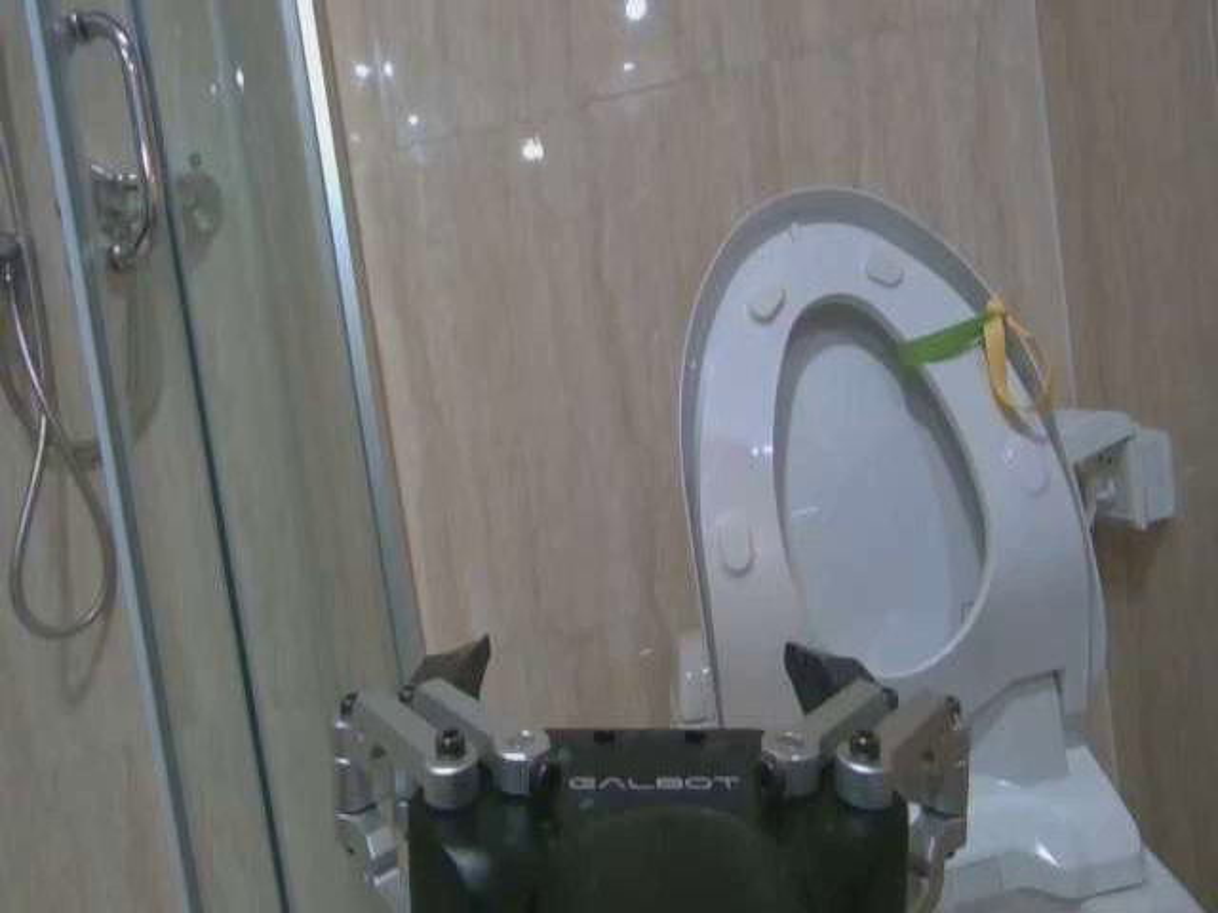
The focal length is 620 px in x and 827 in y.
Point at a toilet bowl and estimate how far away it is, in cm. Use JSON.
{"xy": [889, 522], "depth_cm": 68.6}
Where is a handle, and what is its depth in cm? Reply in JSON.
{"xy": [149, 198], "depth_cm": 56.3}
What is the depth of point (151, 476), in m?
0.56
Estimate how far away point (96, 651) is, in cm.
97.6
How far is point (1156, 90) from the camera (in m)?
0.79
